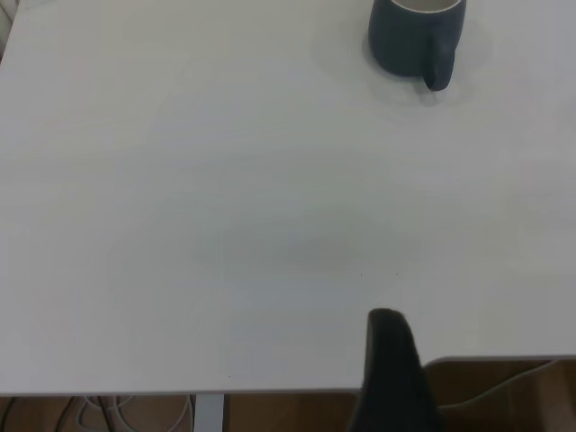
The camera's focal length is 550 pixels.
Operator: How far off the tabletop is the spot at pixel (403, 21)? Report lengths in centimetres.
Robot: 7
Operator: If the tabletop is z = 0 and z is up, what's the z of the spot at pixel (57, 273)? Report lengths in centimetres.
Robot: 0
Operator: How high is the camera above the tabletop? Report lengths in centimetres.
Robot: 46
